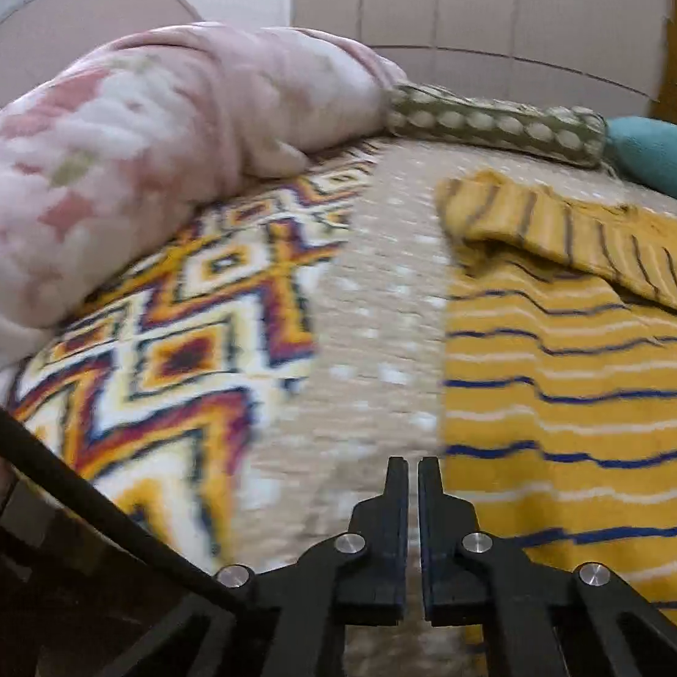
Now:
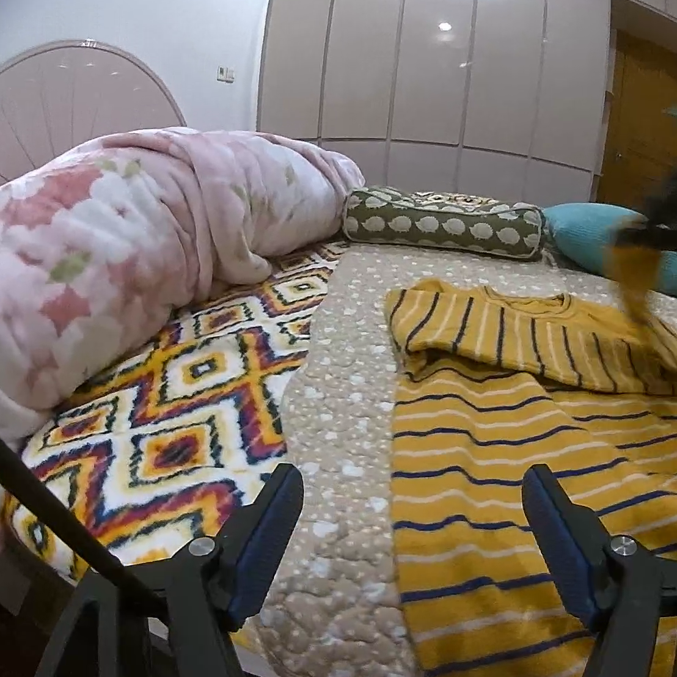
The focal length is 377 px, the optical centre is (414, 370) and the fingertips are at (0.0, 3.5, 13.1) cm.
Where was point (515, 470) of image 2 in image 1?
[593, 384]
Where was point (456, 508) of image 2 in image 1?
[523, 431]
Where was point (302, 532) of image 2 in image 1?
[329, 455]
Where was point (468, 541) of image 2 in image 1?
[538, 476]
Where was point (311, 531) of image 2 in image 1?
[341, 455]
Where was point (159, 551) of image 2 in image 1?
[154, 481]
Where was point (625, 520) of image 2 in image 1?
out of view
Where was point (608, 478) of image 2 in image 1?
out of view
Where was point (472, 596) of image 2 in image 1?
[539, 549]
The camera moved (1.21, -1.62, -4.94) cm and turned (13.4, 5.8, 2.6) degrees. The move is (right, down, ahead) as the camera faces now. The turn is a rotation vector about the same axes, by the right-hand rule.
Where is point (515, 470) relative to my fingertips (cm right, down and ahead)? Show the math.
Same point in image 1: (593, 384)
Lens distortion: too large to triangulate
Depth: about 25.5 cm
Right of the camera: about 7.3 cm
Down from the camera: about 7.1 cm
Offset = (right, down, depth) - fingertips = (7.3, 7.1, 25.5) - (0.0, 3.5, 13.1) = (7.3, 3.6, 12.4) cm
If I closed now, would that point be between the fingertips? no
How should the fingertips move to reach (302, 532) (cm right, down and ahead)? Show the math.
Same point in image 1: (329, 455)
Lens distortion: too large to triangulate
Depth: about 19.2 cm
Right of the camera: about -6.3 cm
Down from the camera: about 9.1 cm
Offset = (right, down, depth) - fingertips = (-6.3, 9.1, 19.2) - (0.0, 3.5, 13.1) = (-6.3, 5.6, 6.1) cm
If I closed now, would that point be between the fingertips? no
